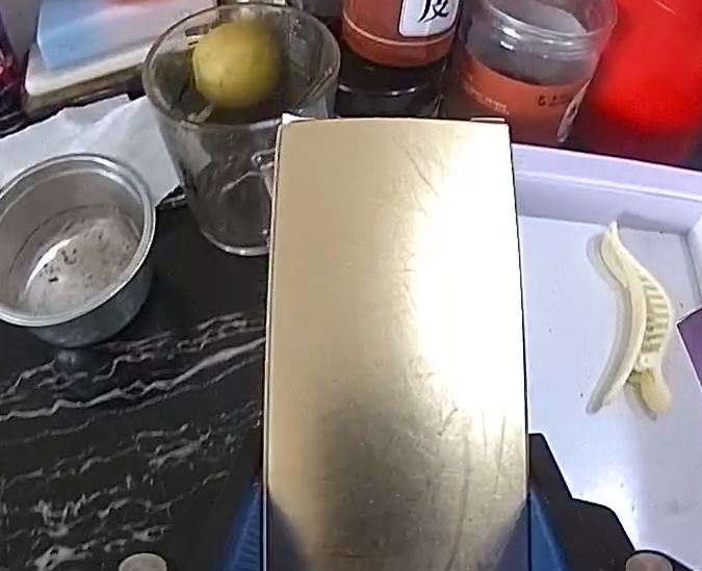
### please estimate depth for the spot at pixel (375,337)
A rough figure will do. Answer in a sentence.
The depth is 10cm.

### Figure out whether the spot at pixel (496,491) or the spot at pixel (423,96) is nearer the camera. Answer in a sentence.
That's the spot at pixel (496,491).

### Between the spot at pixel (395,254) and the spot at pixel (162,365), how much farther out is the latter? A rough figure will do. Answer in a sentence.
My estimate is 20cm.

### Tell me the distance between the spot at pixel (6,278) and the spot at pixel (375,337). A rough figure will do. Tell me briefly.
Around 27cm.

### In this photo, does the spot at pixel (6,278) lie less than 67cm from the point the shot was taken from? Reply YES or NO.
YES

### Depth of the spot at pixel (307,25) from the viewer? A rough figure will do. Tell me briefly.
28cm or so.

